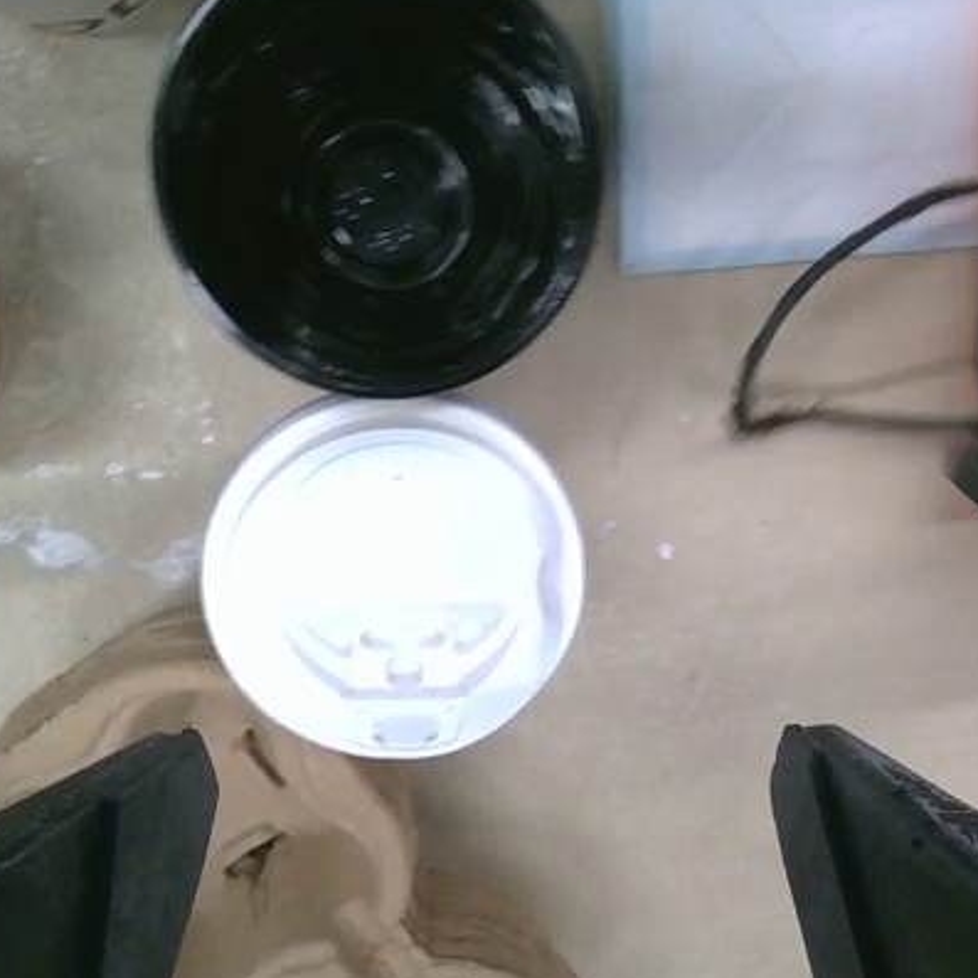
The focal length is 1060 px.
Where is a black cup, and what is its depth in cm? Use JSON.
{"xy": [373, 166], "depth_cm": 28.8}
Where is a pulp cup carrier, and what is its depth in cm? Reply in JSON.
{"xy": [328, 952], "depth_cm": 28.5}
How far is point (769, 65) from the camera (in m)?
0.302
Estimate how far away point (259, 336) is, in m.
0.213
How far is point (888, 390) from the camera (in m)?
0.349
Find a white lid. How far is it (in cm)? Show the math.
Location: (390, 575)
Edge pixels: (200, 574), (582, 584)
Size in pixels = sqrt((582 - 200)^2 + (584 - 574)^2) = 382 px
Actual size ≈ 8.6 cm
Distance = focal length * actual size / size in pixels = 1060 * 8.6 / 382 = 23.9 cm
